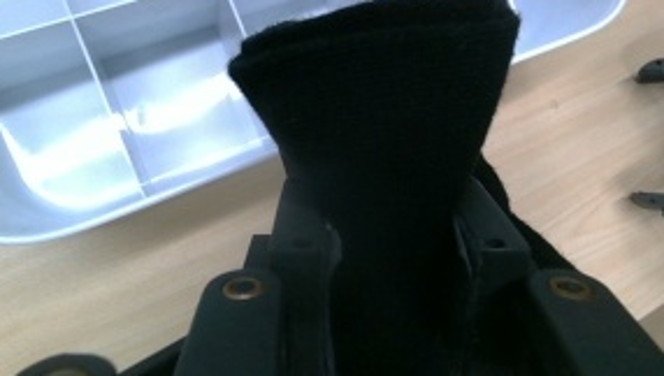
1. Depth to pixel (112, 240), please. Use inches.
Around 9.6 in.
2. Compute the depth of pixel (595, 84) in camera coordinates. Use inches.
13.0 in or so.
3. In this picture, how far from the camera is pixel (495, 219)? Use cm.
Looks like 8.5 cm.
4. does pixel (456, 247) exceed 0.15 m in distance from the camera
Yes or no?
no
